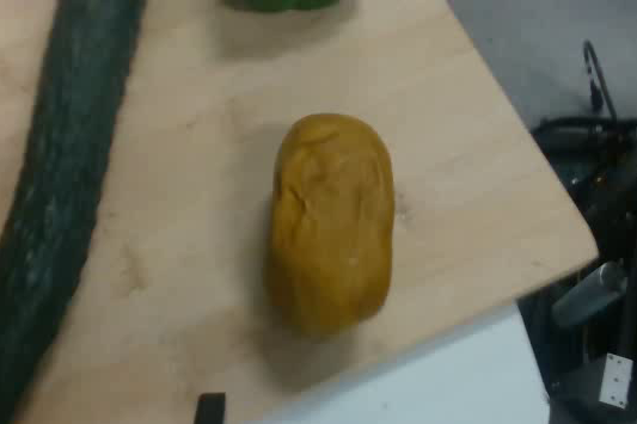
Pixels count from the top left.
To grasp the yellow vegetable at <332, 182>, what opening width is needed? about 0.045 meters
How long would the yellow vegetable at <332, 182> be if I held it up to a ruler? about 0.089 meters
